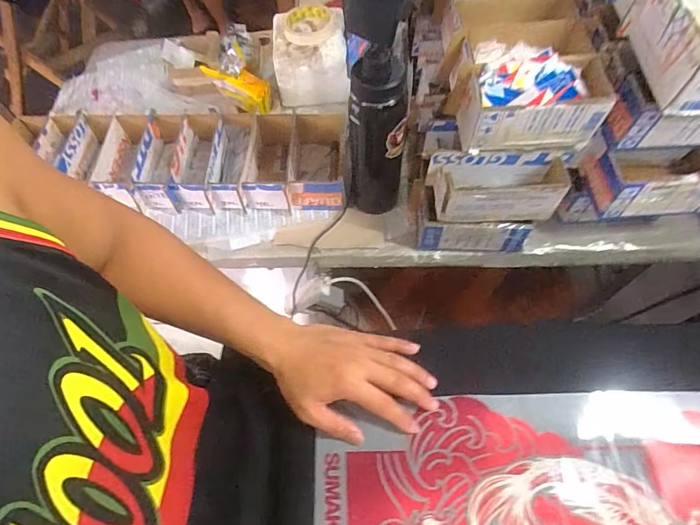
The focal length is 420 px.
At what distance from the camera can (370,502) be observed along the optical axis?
0.399m

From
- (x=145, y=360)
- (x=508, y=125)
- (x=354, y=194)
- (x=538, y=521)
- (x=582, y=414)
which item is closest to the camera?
(x=145, y=360)

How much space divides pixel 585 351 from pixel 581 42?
41.5 centimetres

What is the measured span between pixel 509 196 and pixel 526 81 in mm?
141

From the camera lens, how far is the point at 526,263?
27.50 inches

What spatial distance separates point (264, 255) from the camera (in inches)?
27.50

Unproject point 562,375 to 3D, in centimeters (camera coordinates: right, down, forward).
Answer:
(28.6, 15.2, 58.1)

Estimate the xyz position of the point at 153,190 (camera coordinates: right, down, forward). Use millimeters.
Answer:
(-334, -122, 695)

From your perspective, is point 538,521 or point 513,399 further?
point 513,399

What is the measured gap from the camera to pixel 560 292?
1.299m

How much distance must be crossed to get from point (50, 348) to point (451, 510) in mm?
363

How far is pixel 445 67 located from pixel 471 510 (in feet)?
1.868

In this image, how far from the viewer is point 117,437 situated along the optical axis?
224mm

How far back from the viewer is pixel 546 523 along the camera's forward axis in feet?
1.270

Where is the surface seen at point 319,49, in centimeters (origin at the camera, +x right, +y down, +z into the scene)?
(-5.8, -39.2, 76.8)

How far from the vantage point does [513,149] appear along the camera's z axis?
56.1 centimetres

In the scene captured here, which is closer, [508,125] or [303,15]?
[508,125]

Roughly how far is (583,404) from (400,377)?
0.186 m

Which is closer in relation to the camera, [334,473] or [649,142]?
[334,473]

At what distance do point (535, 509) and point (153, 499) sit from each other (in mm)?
333

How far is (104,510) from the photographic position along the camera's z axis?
216mm

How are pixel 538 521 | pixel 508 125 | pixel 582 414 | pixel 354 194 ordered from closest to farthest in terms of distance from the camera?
pixel 538 521 < pixel 582 414 < pixel 508 125 < pixel 354 194

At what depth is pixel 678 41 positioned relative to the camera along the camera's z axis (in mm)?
452
